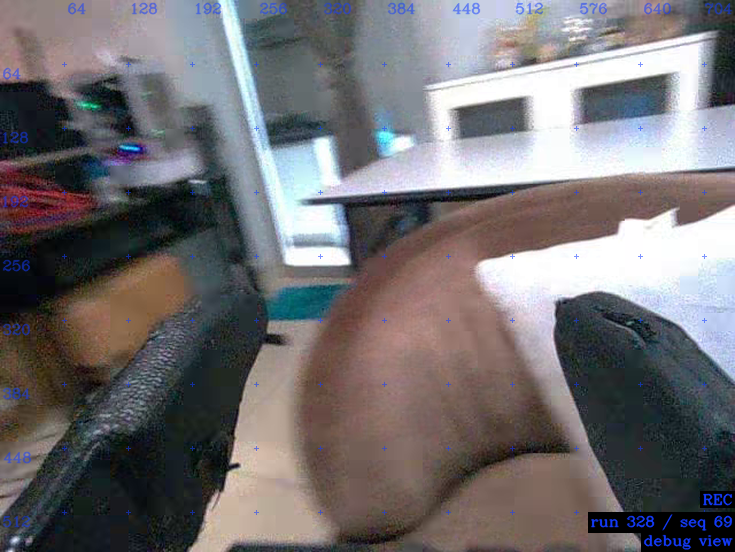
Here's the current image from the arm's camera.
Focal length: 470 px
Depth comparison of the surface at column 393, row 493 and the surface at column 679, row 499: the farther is the surface at column 393, row 493.
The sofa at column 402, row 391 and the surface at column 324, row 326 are 13.8 cm apart.
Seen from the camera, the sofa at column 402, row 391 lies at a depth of 60.7 cm.
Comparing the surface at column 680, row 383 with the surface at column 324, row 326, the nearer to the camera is the surface at column 680, row 383.
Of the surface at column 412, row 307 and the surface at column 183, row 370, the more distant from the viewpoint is the surface at column 412, row 307.
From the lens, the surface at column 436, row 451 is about 63.3 cm away.
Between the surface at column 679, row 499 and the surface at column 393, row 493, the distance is 57.8 cm.
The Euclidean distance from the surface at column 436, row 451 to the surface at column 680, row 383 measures 61.1 cm.
